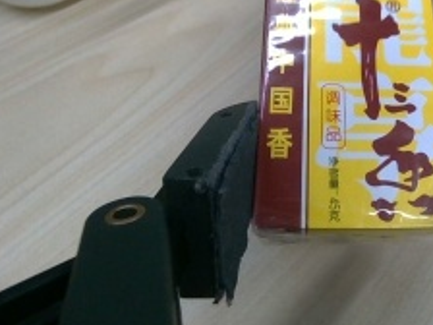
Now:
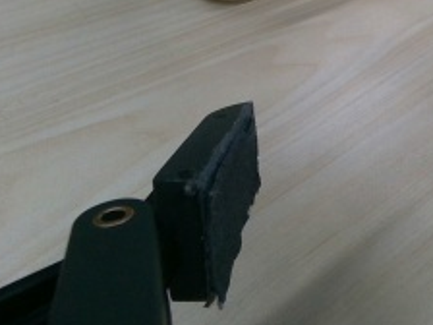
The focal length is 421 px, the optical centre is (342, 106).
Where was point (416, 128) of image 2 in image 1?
hidden
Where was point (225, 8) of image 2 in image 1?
[43, 17]
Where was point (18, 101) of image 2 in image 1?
out of view
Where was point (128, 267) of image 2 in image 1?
on the gripper
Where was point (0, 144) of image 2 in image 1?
out of view
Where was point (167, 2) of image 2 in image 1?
out of view
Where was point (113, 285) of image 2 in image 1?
on the gripper
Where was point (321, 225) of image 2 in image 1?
hidden
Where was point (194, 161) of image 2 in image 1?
on the gripper
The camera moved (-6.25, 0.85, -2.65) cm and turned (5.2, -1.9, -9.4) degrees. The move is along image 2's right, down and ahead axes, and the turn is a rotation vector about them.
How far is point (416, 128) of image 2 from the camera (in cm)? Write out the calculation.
Same point in image 1: hidden, so can't triangulate
Estimated depth ≈ 20.4 cm
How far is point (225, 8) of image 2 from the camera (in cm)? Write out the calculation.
Same point in image 1: (43, 17)
Lens distortion: small
Without the rotation = (43, 17) rotated by (-5.2, 1.9, 9.4) degrees = (84, 13)
Shift in x = 84 − 225 = -141 px
Pixels from centre = 84 − 342 = -258 px
Depth = (focal length × move right − pixels from centre × move ahead) / shift = (421 × (-6.25) − (-258) × (-2.65)) / (-141) = (-2631.25 − 683.7) / (-141) = -3314.95 / (-141) = 23.5 cm
